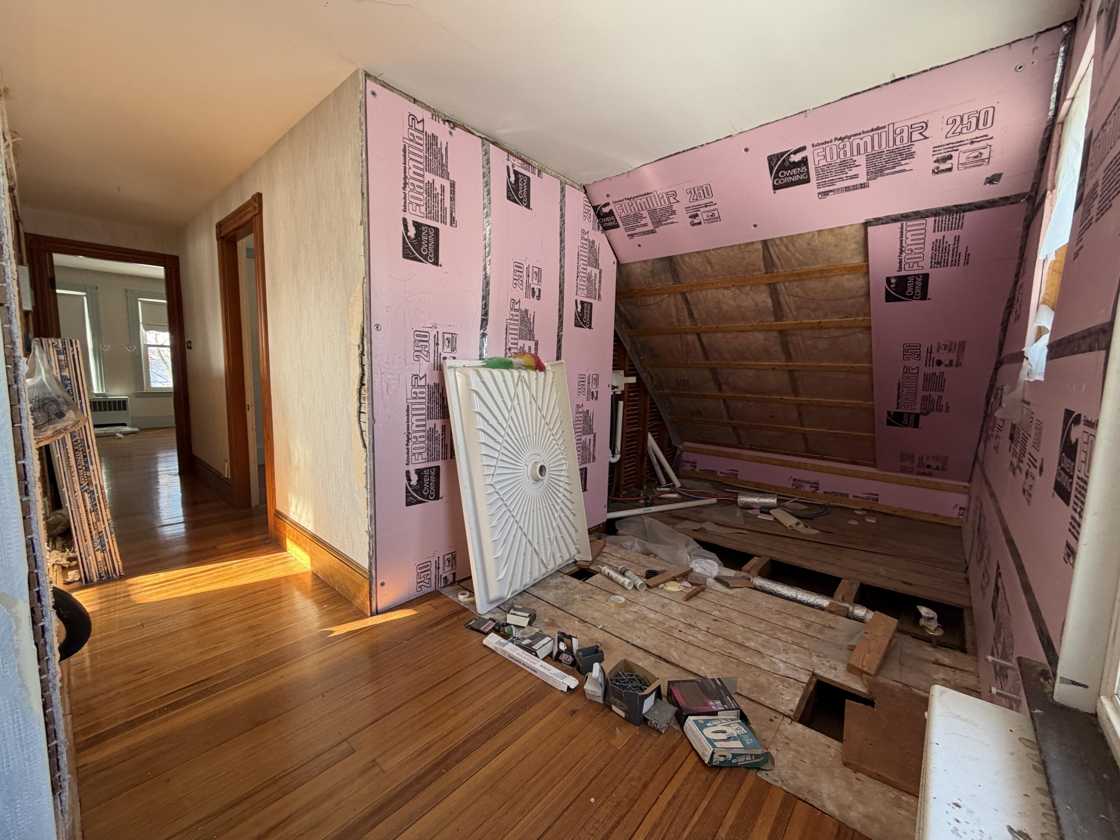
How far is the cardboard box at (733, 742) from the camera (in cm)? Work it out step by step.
Edges: (685, 722), (772, 766)
Actual size ≈ 29.8 cm
Size in pixels = √((772 − 685)² + (766 − 722)²) = 97 px
Focal length ≈ 450 px
Distance = focal length × actual size ÷ size in pixels = 450 × 29.8 ÷ 97 = 138.2 cm
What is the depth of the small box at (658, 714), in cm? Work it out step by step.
Edges: (667, 701), (651, 727)
Actual size ≈ 10.1 cm
Size in pixels = √((667 − 651)² + (727 − 701)²) = 31 px
Distance = focal length × actual size ÷ size in pixels = 450 × 10.1 ÷ 31 = 146.6 cm
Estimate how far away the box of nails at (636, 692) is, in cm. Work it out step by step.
Edges: (607, 672), (654, 703)
Actual size ≈ 19.5 cm
Size in pixels = √((654 − 607)² + (703 − 672)²) = 56 px
Distance = focal length × actual size ÷ size in pixels = 450 × 19.5 ÷ 56 = 156.7 cm
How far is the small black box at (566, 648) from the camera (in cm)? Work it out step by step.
Edges: (565, 632), (565, 664)
Actual size ≈ 13.0 cm
Size in pixels = 664 − 632 = 32 px
Distance = focal length × actual size ÷ size in pixels = 450 × 13.0 ÷ 32 = 182.8 cm
